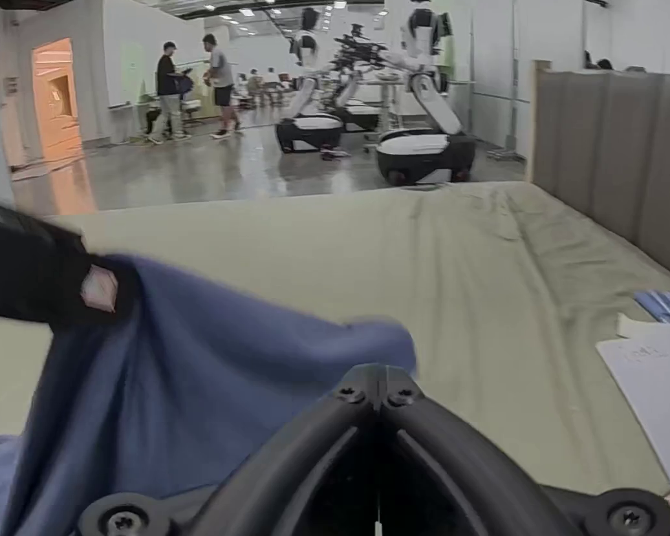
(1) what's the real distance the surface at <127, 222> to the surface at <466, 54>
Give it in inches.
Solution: 164.7
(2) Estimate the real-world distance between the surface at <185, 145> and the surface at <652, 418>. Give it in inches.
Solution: 236.7
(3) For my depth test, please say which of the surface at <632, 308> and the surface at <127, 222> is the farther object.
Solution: surface at <127, 222>
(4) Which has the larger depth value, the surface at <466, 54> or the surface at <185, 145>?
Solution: surface at <185, 145>
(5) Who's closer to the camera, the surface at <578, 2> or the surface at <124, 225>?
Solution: surface at <124, 225>
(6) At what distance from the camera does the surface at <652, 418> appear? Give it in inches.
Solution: 10.6
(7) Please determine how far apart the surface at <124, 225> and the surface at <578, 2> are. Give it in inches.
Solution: 109.8
